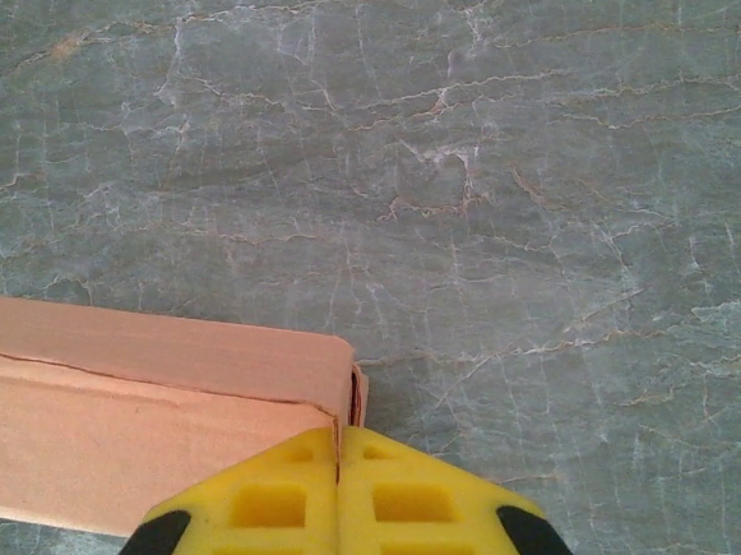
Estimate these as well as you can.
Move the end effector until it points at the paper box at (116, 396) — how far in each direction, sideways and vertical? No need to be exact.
Left by 4 centimeters / up by 1 centimeter
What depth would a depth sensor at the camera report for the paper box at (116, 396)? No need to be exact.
10 centimeters
